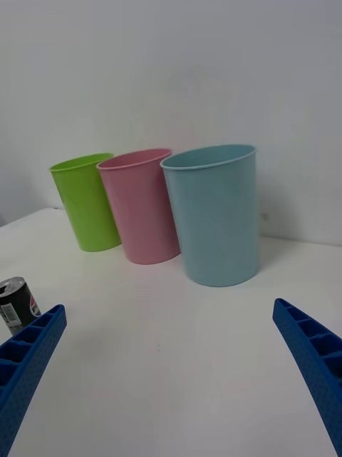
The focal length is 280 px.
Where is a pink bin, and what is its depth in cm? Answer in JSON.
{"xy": [141, 208], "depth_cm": 56.6}
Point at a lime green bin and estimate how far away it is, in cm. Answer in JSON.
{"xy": [87, 203], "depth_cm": 67.5}
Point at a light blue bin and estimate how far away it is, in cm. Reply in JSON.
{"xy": [217, 215], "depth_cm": 44.3}
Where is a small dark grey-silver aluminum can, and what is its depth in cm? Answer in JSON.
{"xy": [17, 305], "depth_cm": 42.8}
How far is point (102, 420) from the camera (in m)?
0.32
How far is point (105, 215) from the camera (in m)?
0.70
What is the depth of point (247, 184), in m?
0.44
